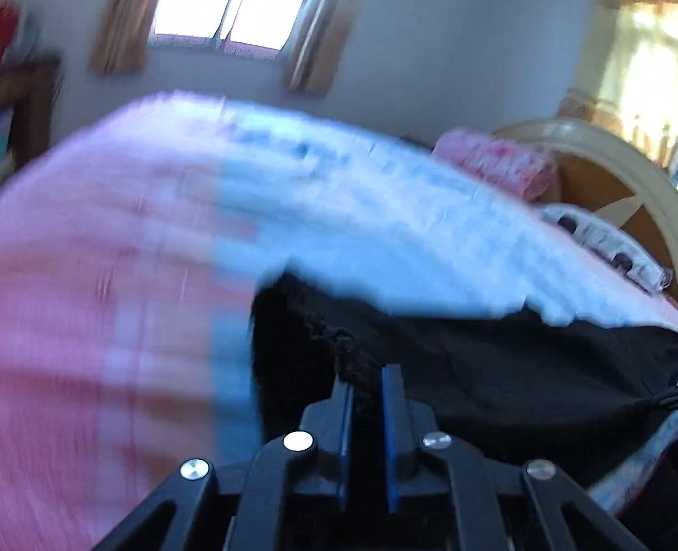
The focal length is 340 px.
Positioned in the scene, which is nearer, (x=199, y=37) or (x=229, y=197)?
(x=229, y=197)

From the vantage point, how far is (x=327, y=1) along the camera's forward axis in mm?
1545

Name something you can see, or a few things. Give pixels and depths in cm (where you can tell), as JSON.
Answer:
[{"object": "bed", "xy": [102, 271], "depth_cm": 21.2}, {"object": "black pants", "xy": [489, 370]}]

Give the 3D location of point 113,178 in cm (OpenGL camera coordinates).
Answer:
(-26.5, 11.4, -31.9)

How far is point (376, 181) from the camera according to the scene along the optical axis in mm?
706

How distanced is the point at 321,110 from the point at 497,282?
200.3 cm

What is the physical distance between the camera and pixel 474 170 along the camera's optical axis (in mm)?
1362

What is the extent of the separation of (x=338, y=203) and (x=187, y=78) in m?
1.864

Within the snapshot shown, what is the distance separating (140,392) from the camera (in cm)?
15.6

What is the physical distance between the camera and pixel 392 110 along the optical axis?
2.226 m

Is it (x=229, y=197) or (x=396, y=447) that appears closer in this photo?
(x=396, y=447)

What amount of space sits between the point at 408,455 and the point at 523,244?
74.4cm

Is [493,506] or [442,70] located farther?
[442,70]

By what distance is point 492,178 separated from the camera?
1.315 meters

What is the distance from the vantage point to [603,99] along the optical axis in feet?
3.683

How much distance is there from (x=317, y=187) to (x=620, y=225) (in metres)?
1.397

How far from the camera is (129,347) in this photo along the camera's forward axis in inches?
6.93

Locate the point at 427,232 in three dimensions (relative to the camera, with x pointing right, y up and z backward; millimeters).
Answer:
(145, 72, -539)
